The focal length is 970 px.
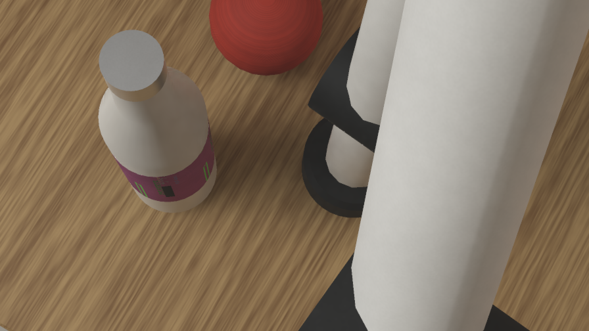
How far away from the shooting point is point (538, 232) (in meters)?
0.675

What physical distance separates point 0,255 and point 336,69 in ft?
0.976

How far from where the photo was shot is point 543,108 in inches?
8.56

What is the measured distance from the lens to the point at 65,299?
0.652m

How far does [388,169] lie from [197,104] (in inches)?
11.94

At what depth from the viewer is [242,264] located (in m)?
0.662

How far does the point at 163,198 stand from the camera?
2.031 feet

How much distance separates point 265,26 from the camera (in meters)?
0.629

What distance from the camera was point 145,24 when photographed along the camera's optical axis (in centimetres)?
69.9

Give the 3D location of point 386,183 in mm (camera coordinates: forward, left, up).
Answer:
(242, -23, -5)

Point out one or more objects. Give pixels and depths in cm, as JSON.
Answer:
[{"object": "bottle", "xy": [155, 124], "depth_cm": 50.1}]

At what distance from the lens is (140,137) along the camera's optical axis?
1.671 feet

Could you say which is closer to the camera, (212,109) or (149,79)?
(149,79)

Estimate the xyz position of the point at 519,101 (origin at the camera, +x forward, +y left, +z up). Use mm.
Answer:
(213, -49, 14)

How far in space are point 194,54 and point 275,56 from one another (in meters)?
0.081

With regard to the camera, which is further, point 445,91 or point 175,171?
point 175,171

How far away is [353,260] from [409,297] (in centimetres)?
2.4

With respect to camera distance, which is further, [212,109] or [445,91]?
[212,109]
